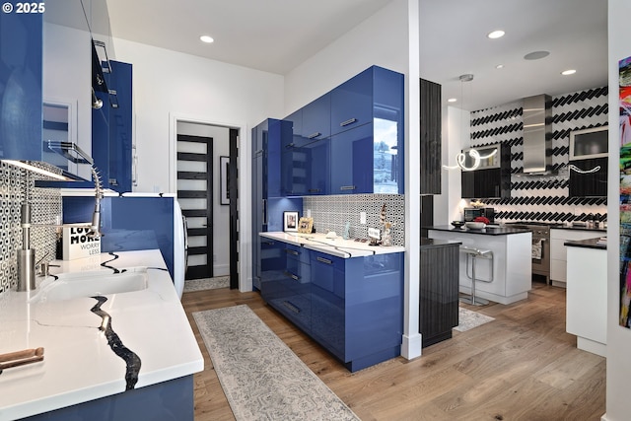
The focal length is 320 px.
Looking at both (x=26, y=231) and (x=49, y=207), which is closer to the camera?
(x=26, y=231)

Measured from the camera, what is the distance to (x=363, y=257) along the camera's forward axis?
2.38 meters

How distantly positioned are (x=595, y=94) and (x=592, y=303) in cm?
395

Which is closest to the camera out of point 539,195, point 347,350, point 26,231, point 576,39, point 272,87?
point 26,231

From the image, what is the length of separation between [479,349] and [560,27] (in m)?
3.36

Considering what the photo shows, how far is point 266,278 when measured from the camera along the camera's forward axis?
3773 mm

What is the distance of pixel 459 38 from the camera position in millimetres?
3527

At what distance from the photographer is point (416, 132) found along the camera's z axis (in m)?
2.60

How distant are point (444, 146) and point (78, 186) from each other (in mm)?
5921

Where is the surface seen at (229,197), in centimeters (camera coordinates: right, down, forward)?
(-138, -20, 505)

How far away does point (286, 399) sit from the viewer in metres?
2.01

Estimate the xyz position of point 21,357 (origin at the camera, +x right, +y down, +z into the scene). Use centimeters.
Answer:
(-66, 33, 71)

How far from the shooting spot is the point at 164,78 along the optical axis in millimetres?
3920

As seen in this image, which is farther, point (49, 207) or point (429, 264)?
point (429, 264)

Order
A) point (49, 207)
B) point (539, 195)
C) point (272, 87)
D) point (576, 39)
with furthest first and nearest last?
point (539, 195)
point (272, 87)
point (576, 39)
point (49, 207)

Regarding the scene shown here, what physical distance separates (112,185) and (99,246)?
1.74 ft

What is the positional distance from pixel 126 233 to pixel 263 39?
254cm

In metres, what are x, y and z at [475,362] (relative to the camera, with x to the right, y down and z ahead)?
(1.27, 1.21, 2.51)

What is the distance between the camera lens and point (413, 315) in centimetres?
257

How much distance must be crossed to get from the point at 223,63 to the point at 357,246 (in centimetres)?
326

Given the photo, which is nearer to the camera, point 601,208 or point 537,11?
point 537,11

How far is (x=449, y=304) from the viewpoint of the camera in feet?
9.49

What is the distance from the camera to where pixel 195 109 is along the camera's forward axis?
4117 millimetres
